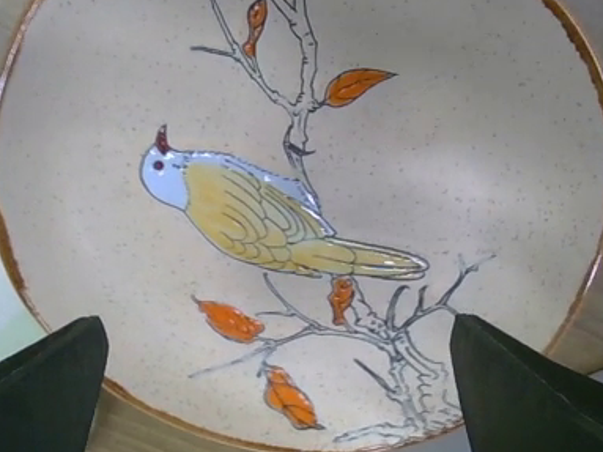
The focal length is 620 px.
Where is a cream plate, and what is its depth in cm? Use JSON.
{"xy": [381, 158], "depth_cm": 19.9}
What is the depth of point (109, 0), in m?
0.178
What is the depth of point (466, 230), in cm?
20.7
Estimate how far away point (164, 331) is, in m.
0.239
